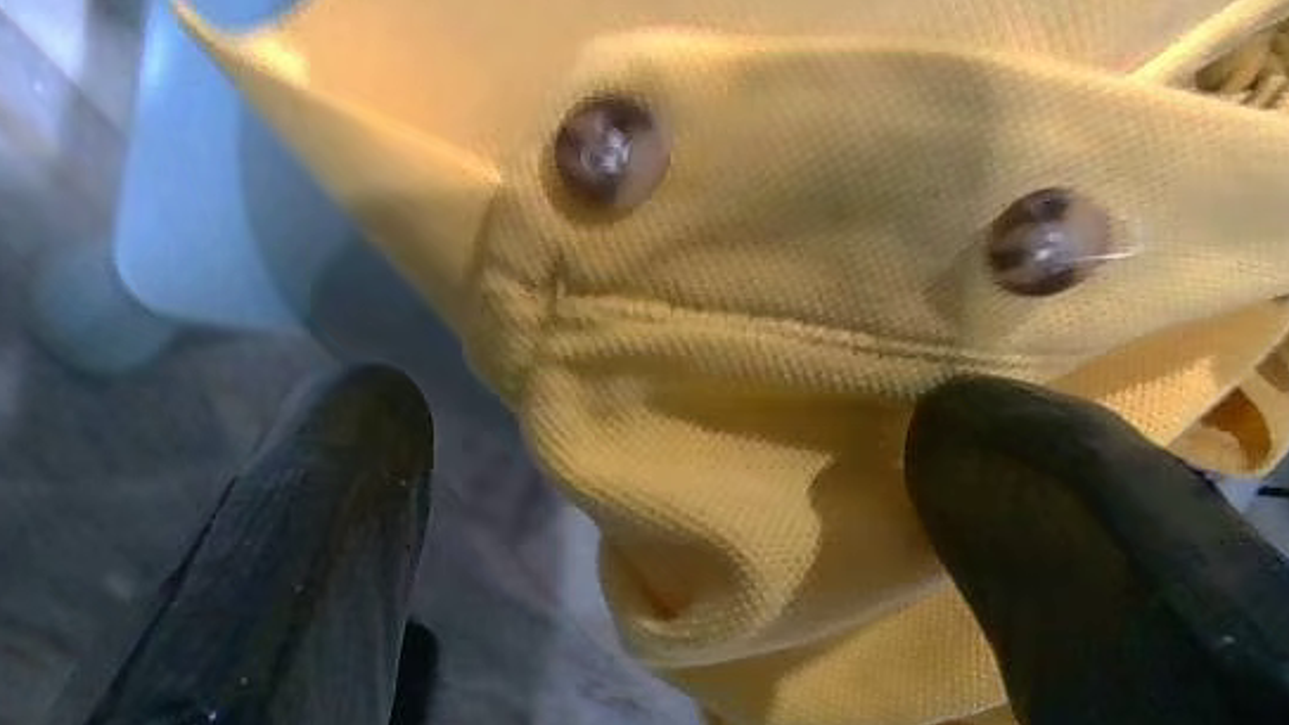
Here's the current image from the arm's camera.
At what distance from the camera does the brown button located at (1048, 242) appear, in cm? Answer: Approximately 8.9 cm.
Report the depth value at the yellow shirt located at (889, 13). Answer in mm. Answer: Around 91 mm.
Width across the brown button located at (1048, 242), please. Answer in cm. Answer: That'd be about 1.2 cm.
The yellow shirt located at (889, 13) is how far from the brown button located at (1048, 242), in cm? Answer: 2.6 cm or so.
